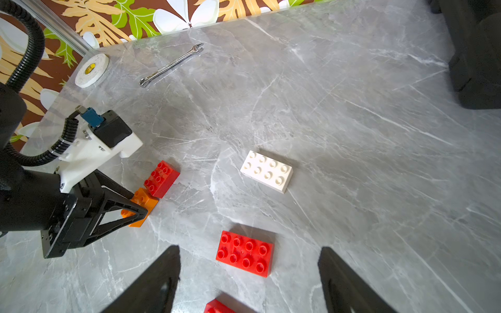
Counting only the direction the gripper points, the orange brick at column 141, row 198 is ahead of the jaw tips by 16 centimetres.
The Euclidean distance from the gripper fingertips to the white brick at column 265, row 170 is 14 centimetres.
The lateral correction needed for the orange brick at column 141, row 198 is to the left.
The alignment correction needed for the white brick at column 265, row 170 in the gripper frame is 2 centimetres right and 3 centimetres down.
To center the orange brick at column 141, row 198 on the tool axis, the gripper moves 17 centimetres left and 9 centimetres down.
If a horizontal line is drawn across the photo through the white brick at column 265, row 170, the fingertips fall below it.
